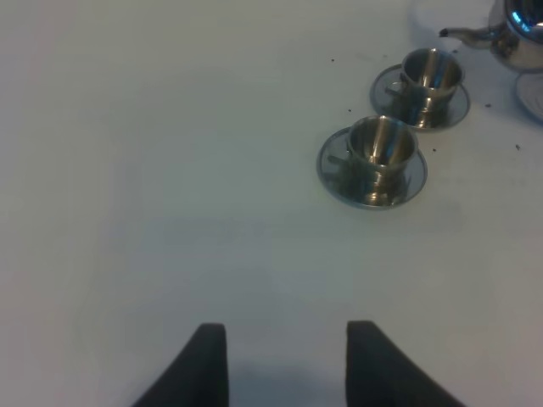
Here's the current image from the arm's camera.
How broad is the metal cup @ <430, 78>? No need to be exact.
Around 5 centimeters, I'd say.
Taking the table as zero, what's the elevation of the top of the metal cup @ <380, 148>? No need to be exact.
It reaches 5 centimeters.
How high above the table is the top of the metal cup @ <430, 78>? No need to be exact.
It reaches 4 centimeters.
